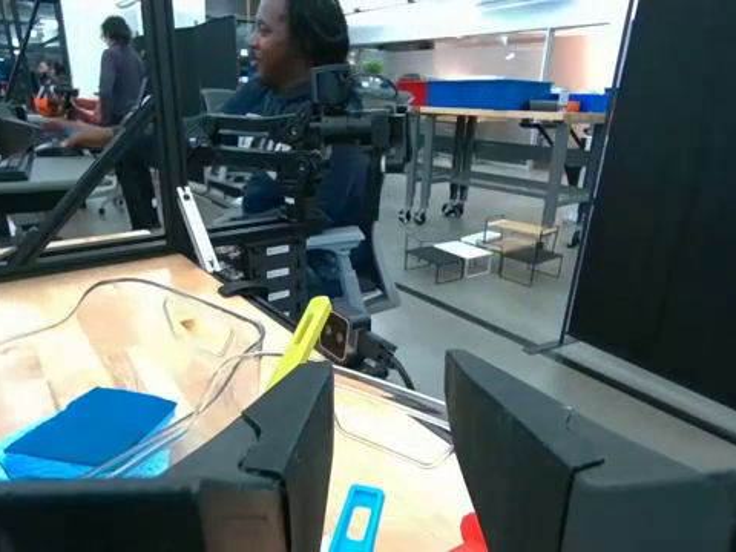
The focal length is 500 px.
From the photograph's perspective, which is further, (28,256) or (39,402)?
(28,256)

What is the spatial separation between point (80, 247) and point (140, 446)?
52.3 centimetres

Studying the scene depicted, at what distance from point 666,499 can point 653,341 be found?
1.775 meters

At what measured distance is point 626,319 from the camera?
1630 millimetres

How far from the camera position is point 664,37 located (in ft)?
4.526

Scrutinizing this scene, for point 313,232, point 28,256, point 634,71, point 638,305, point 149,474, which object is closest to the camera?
point 149,474

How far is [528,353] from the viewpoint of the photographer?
2307 millimetres

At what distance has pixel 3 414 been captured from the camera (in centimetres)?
37.8

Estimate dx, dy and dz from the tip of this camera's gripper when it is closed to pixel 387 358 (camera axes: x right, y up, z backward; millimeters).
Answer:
(13, -54, -342)

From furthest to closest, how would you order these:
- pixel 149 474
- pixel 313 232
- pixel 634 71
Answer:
pixel 634 71 > pixel 313 232 > pixel 149 474

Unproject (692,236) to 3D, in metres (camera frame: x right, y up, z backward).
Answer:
(0.915, 0.111, -1.453)

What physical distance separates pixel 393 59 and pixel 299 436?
502.2cm

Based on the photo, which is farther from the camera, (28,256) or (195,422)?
(28,256)

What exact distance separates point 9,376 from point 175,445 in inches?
7.91

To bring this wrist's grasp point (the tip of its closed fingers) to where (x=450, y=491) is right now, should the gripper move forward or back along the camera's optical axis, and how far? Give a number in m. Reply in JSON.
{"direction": "forward", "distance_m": 0.222}

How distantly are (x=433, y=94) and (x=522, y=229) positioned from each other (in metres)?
1.121

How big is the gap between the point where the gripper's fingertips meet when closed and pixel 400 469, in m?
0.265

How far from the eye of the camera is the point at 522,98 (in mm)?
2908

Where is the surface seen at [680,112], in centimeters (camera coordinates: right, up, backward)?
(84.8, 44.6, -140.0)

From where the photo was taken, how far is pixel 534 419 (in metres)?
0.073

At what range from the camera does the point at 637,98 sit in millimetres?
1455

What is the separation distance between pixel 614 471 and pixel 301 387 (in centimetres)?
4.9

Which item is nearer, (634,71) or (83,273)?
(83,273)

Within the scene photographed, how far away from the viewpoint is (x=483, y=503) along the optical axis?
0.282 ft

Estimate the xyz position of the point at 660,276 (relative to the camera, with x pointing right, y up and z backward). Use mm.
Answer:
(871, -2, -1531)

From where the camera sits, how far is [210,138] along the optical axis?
797 millimetres

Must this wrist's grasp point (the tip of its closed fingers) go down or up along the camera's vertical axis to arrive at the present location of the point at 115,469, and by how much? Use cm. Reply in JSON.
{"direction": "down", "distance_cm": 9.2}
